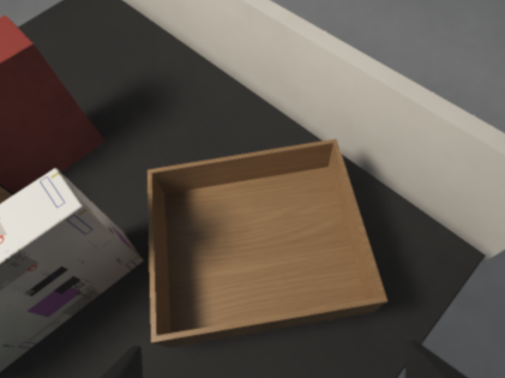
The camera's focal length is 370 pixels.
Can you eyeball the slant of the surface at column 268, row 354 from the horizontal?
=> Around 0°
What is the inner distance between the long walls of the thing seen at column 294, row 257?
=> Around 0.169 meters
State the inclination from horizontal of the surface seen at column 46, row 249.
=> Around 90°
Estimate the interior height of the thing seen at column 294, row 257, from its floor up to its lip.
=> Around 0.052 meters
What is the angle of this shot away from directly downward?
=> Around 28°
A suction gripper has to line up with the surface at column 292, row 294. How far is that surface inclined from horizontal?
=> Around 0°
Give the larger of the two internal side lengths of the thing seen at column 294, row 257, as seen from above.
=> Around 0.202 meters
